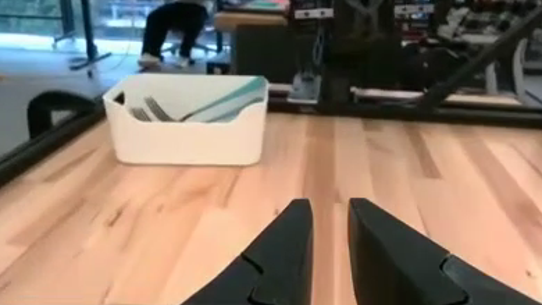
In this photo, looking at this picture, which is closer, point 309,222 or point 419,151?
point 309,222

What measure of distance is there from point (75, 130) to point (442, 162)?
498 mm

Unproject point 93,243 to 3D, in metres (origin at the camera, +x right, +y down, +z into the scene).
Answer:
(-0.156, 0.079, 0.404)

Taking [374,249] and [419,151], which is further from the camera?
[419,151]

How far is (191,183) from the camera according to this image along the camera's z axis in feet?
1.678

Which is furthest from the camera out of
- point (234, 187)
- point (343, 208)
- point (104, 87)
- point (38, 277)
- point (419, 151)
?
point (104, 87)

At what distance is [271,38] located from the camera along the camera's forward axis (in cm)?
191.7

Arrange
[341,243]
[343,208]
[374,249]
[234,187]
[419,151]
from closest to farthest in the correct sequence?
1. [374,249]
2. [341,243]
3. [343,208]
4. [234,187]
5. [419,151]

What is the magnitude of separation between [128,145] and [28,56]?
15.157 feet

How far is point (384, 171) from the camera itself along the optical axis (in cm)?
54.9

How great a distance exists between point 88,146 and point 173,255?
0.279m

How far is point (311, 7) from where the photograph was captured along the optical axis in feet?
1.858

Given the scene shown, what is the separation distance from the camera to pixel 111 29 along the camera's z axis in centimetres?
452.3

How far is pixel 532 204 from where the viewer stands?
48.1cm

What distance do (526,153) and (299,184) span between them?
0.337 metres

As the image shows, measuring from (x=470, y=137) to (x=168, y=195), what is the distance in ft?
1.493

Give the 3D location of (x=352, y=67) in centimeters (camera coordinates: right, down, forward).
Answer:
(13.2, -13.8, 72.3)

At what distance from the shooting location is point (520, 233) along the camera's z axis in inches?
16.85

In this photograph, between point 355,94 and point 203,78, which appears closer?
point 203,78

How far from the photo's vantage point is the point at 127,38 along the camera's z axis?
453.8 cm

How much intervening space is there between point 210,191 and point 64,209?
5.73 inches

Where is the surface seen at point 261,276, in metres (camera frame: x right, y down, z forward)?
(-0.001, 0.018, 0.068)

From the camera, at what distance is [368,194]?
498 millimetres
